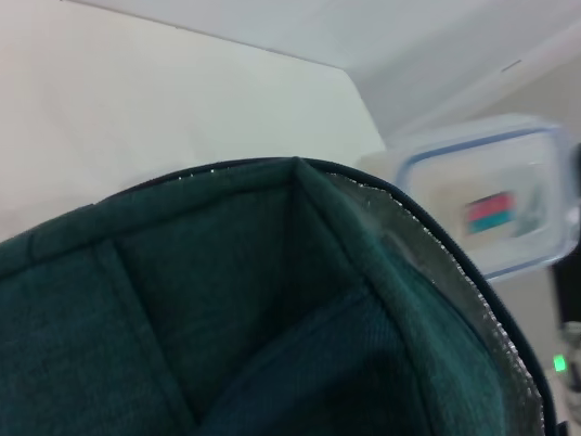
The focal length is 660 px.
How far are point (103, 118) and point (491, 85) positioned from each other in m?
1.033

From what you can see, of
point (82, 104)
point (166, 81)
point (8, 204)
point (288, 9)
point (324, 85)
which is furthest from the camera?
point (324, 85)

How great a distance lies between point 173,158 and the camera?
0.491 m

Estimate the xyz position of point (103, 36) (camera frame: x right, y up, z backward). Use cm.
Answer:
(-13.8, 13.4, -49.1)

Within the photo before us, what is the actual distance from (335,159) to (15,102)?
0.408 meters

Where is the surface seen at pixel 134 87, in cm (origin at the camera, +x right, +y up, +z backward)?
(-11.6, 9.7, -49.3)

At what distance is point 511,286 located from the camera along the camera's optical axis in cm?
168.3

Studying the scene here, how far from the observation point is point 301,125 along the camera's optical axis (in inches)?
27.88

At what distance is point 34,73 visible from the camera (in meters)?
0.414

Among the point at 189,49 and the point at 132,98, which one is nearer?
the point at 132,98

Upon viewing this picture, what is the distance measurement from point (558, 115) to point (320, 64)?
83.1 cm

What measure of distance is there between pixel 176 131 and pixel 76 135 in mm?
104

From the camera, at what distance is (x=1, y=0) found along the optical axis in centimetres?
42.1

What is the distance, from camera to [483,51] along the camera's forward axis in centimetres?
107.5

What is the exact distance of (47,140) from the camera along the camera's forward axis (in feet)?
1.300

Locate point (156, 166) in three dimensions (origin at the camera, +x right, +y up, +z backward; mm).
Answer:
(-95, 37, -470)

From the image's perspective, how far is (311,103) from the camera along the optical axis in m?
0.759

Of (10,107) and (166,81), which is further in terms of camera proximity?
(166,81)

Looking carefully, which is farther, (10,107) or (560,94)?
(560,94)

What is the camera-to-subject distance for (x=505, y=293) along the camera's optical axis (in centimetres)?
168.7

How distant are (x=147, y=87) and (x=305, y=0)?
0.705ft

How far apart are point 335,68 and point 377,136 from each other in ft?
0.353

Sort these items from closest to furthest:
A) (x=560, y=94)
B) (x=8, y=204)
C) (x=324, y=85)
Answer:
(x=8, y=204) < (x=324, y=85) < (x=560, y=94)
